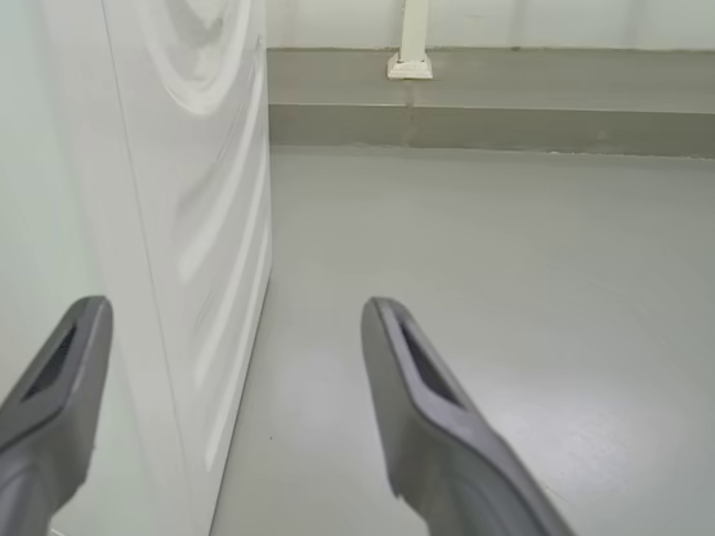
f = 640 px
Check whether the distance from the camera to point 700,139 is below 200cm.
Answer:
yes
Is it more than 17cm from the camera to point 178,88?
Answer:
yes
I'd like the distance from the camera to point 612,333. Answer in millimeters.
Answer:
755mm
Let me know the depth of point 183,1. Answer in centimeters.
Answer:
30.4cm
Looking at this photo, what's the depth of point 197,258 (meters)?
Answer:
0.386m
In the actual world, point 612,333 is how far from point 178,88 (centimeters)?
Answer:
59.2cm
